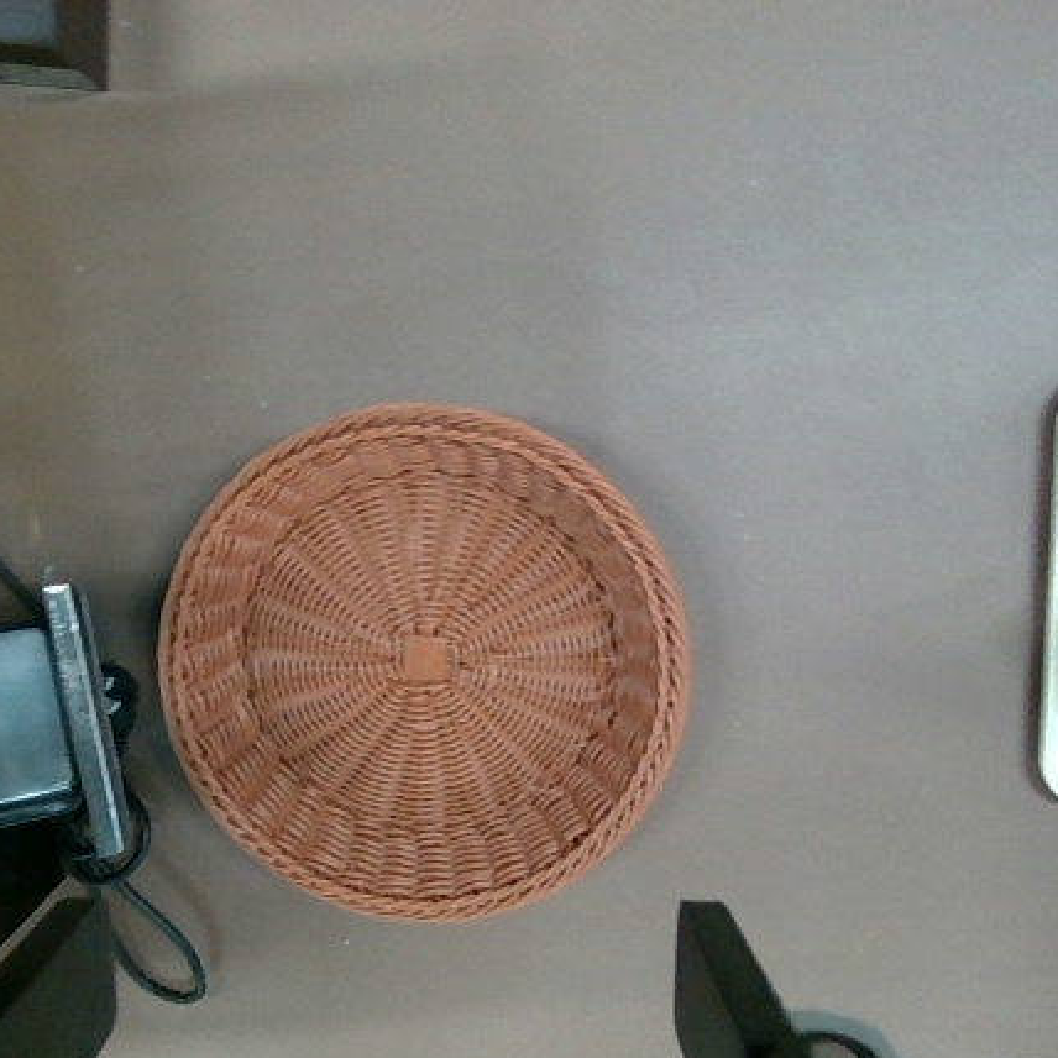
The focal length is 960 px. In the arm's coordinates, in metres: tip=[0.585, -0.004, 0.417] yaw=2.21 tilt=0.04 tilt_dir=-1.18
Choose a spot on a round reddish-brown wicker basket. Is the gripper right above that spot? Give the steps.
Round reddish-brown wicker basket: pixel (426, 624)
Spot straight below the gripper: (478, 591)
Gap right in the image ≈ -0.030 m
Gap up in the image ≈ -0.019 m
Image right, in the arm's axes = (cos(yaw), sin(yaw)) = (cos(2.21), sin(2.21)) = (-0.597, 0.803)
Image up, in the arm's axes = (-sin(yaw), cos(yaw)) = (-0.803, -0.597)
Move = gap right × image right + gap up × image up = -0.030 × (-0.597, 0.803) + (-0.019) × (-0.803, -0.597) = (0.033, -0.013) m
New position = tip + move = (0.585, -0.004) + (0.033, -0.013) = (0.618, -0.017) m
Length of the move = √(0.033² + (-0.013)²) = 0.035 m
Lined up (within 0.02 m)? 0.035 ≥ 0.02, so no
